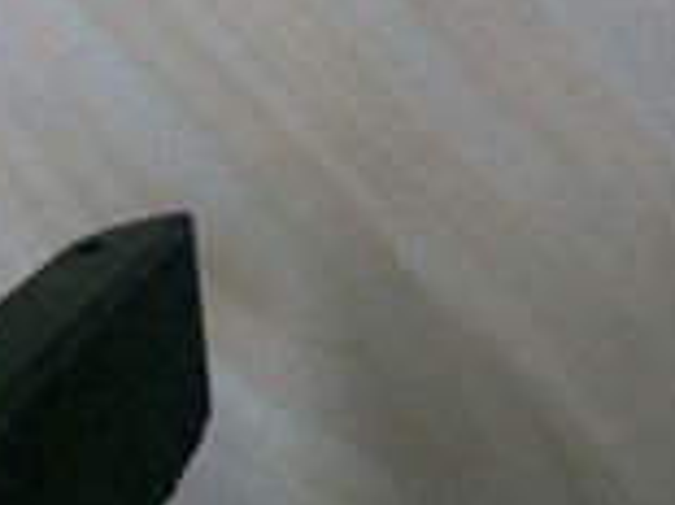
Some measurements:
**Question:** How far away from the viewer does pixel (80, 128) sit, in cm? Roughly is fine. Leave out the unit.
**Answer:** 12

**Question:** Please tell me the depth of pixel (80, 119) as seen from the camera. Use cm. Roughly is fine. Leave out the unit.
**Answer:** 12

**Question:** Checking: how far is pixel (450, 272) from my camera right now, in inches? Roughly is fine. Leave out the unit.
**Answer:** 5

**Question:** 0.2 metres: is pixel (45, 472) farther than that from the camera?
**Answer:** No.

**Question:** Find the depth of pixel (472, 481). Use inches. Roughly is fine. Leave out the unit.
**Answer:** 5

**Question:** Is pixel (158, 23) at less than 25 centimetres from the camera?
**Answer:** Yes.

